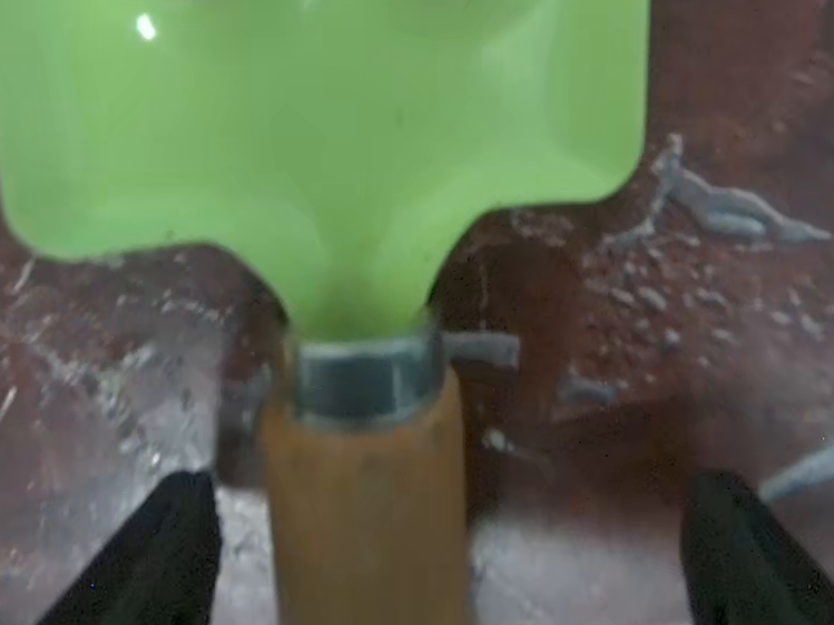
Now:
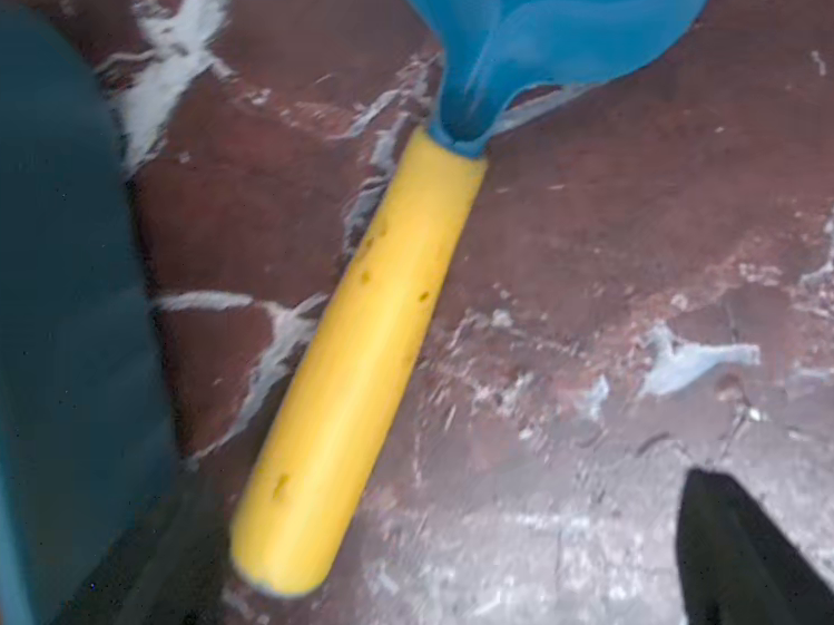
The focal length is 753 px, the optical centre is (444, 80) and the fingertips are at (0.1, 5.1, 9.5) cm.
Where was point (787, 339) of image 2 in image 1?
[565, 331]
